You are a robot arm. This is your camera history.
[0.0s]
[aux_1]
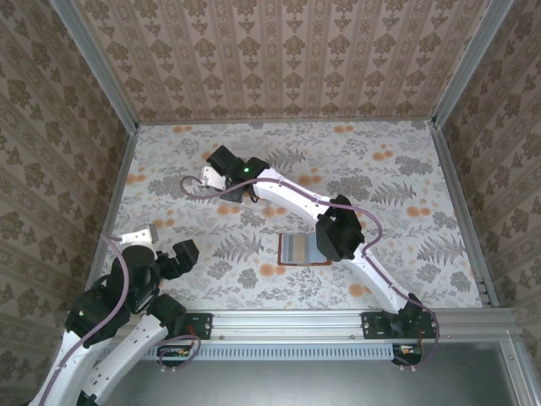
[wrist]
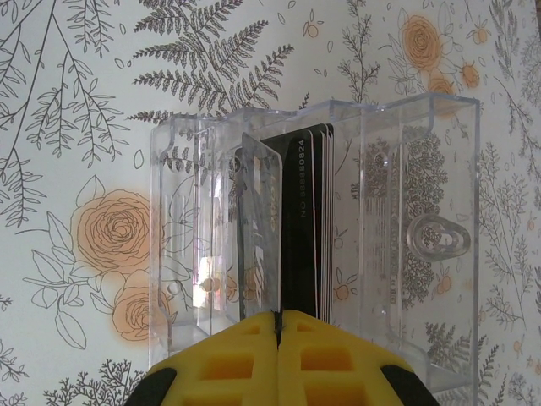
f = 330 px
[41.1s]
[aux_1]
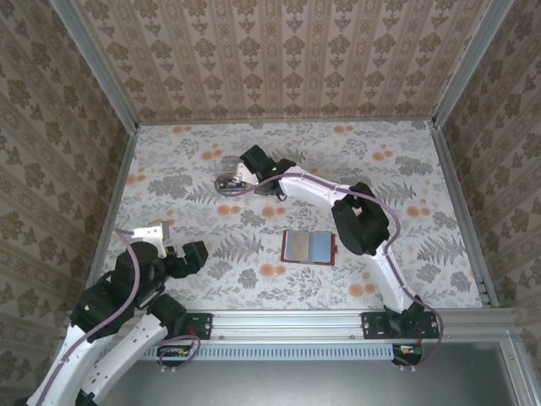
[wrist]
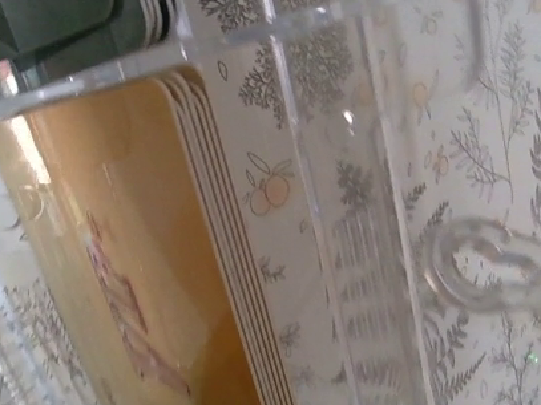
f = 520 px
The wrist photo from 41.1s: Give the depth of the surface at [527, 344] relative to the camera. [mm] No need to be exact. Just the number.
293
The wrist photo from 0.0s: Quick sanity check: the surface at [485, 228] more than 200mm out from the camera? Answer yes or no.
yes
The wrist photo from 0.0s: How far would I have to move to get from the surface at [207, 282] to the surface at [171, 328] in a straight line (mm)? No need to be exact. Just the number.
29
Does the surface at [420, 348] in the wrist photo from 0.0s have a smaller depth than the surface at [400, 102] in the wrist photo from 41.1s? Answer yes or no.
no
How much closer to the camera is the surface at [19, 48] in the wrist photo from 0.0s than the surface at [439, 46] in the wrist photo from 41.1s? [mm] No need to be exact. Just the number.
78
